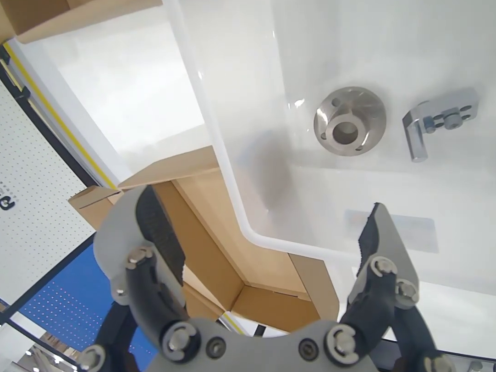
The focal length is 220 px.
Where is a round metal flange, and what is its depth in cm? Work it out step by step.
Position in the image: (349, 120)
Edge pixels: (314, 121), (386, 121)
Apparent size = 386 - 314 = 72 px
Actual size ~ 5.3 cm
Depth = focal length * actual size / apparent size = 220 * 5.3 / 72 = 16.2 cm
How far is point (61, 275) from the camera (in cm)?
149.2
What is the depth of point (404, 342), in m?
0.071
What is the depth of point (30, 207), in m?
1.469
